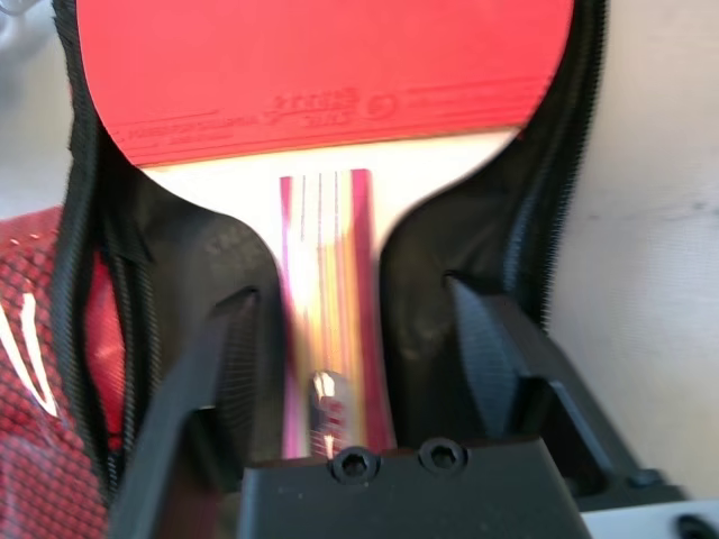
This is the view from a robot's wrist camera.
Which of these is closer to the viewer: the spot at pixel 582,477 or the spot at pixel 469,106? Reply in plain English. It's the spot at pixel 582,477.
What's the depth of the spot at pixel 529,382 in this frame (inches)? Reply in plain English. 3.6 inches, roughly.
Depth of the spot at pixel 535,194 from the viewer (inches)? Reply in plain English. About 5.4 inches from the camera.
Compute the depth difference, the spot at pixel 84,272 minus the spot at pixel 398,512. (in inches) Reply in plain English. 3.6 inches, approximately.
